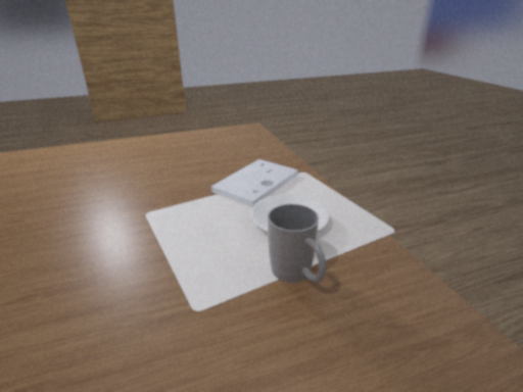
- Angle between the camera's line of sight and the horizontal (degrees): 29
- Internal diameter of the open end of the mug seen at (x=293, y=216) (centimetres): 6.8
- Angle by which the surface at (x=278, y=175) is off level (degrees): 1
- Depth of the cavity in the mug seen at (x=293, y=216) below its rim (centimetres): 8.8
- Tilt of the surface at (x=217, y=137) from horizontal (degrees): 0
